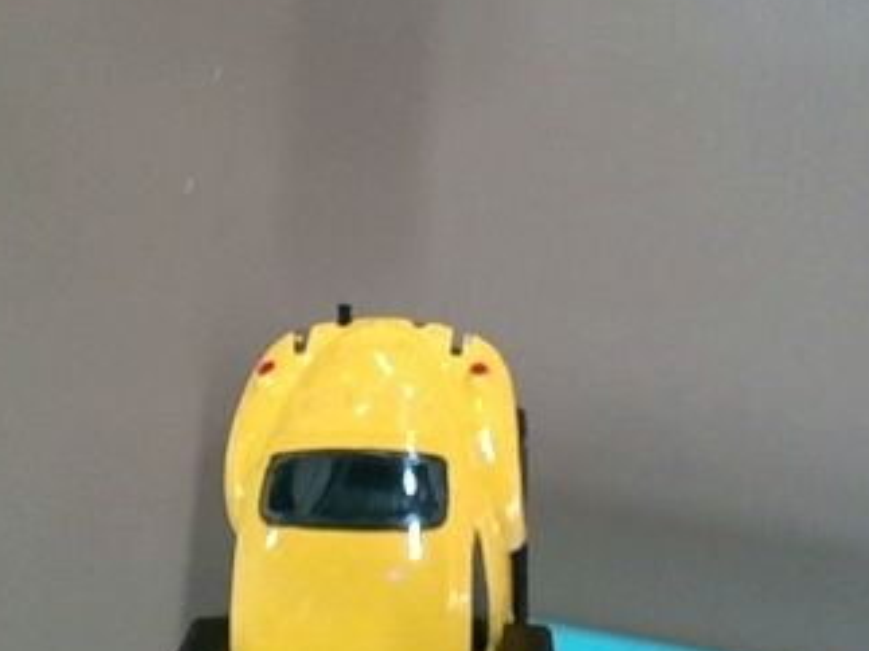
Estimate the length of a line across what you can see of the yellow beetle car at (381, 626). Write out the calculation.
True size ~ 3.8 cm
Edge pixels: (230, 626), (504, 626)
Size in pixels = 504 - 230 = 274 px
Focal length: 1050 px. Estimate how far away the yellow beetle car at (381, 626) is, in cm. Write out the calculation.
Distance from the camera = focal length * true size / size in pixels = 1050 * 3.8 / 274 = 14.6 cm
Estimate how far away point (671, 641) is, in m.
0.374
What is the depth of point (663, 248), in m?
0.363
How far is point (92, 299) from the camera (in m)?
0.389
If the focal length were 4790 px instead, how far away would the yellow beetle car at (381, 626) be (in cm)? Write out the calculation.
Distance from the camera = focal length * true size / size in pixels = 4790 * 3.8 / 274 = 66.4 cm
